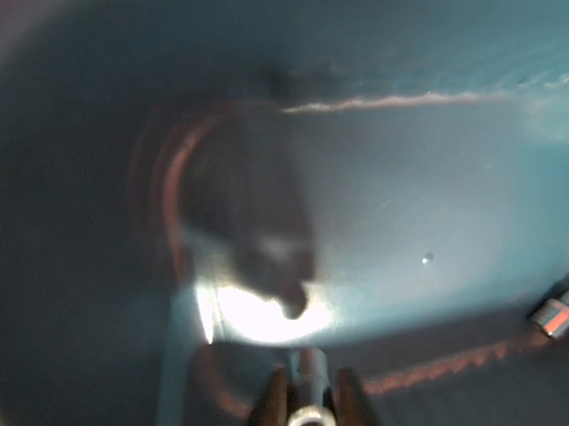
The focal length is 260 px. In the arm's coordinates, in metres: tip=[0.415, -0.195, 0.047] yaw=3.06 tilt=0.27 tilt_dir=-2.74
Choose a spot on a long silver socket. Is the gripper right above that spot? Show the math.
Long silver socket: at (311, 422)
Going straight down, the gripper lands at: (311, 381)
Offset right in the picture ~ -0.004 m
Offset up in the picture ~ -0.003 m
Picture right, in the arm's axes = (cos(yaw), sin(yaw)) = (cos(3.06), sin(3.06)) = (-0.997, 0.082)
Picture up, in the arm's axes = (-sin(yaw), cos(yaw)) = (-0.082, -0.997)
Move = offset right * picture right + offset up * picture up = -0.004 * (-0.997, 0.082) + (-0.003) * (-0.082, -0.997) = (0.004, 0.003) m
Target = tip + move = (0.415, -0.195) + (0.004, 0.003) = (0.419, -0.192) m
Distance to move = sqrt(0.004**2 + 0.003**2) = 0.005 m
Lined up (within 0.02 m)? 0.005 < 0.02, so yes
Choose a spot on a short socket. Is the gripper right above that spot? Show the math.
Short socket: at (557, 315)
Going straight down, the gripper lands at: (311, 381)
Offset right in the picture ~ 0.147 m
Offset up in the picture ~ -0.012 m (measured parallel to the ground, though from here the point appears above the landing spot)
Picture right, in the arm's axes = (cos(yaw), sin(yaw)) = (cos(3.06), sin(3.06)) = (-0.997, 0.082)
Picture up, in the arm's axes = (-sin(yaw), cos(yaw)) = (-0.082, -0.997)
Move = offset right * picture right + offset up * picture up = 0.147 * (-0.997, 0.082) + (-0.012) * (-0.082, -0.997) = (-0.146, 0.024) m
Target = tip + move = (0.415, -0.195) + (-0.146, 0.024) = (0.269, -0.171) m
Distance to move = sqrt((-0.146)**2 + 0.024**2) = 0.148 m
Lined up (within 0.02 m)? 0.148 >= 0.02, so no
